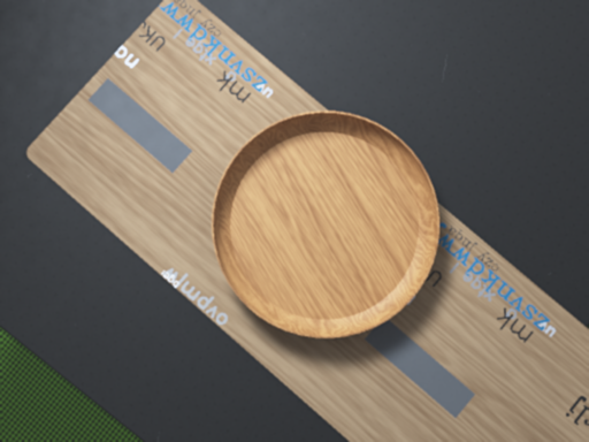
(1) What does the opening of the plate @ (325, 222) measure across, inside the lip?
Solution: 7.7 in
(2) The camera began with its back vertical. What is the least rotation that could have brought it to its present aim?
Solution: 84°
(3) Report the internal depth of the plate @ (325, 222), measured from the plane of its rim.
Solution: 0.7 in
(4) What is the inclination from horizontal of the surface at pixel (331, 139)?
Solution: 0°
